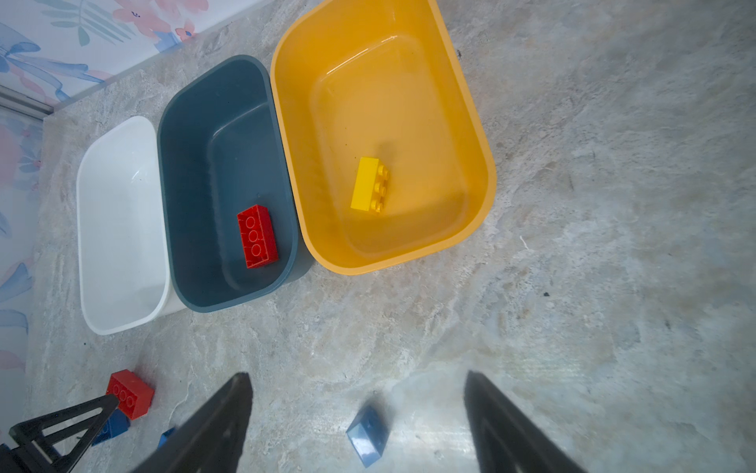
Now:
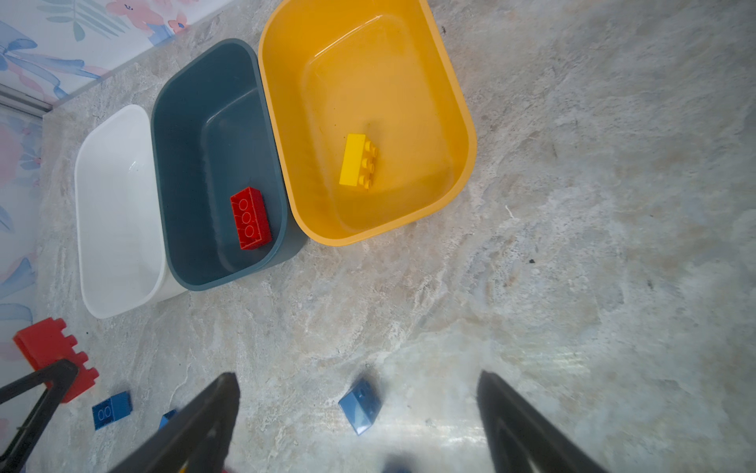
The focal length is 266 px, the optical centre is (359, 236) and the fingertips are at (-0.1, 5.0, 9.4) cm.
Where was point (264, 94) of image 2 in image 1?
[276, 114]
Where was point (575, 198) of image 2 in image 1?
[592, 233]
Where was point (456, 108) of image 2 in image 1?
[474, 138]
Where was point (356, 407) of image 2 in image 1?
[363, 435]
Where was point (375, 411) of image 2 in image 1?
[382, 441]
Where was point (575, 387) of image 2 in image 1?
[589, 426]
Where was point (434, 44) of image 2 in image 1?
[452, 69]
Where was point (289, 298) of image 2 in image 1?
[295, 319]
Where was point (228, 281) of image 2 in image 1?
[235, 304]
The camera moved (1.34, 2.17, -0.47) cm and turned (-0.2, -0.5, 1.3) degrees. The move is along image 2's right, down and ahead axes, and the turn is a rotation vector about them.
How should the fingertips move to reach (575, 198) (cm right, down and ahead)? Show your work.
Match in image 1: (592, 233)
Lens distortion: small, but non-square pixels can throw off triangulation
Depth: about 22.3 cm
Right of the camera: about 18.3 cm
Down from the camera: about -3.0 cm
From the fingertips = (right, down, depth) - fingertips = (18.3, -3.0, 22.3) - (-0.1, 5.0, 9.4) = (18.4, -8.0, 12.9) cm
If I closed now, would that point be between the fingertips? no
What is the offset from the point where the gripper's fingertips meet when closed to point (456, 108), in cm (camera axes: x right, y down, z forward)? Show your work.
Match in image 1: (474, 138)
Lens distortion: small, but non-square pixels can throw off triangulation
Depth: about 20.6 cm
Right of the camera: about 7.6 cm
Down from the camera: about -9.3 cm
From the fingertips = (right, down, depth) - fingertips = (7.6, -9.3, 20.6) - (-0.1, 5.0, 9.4) = (7.7, -14.3, 11.2) cm
If I closed now, would that point be between the fingertips? no
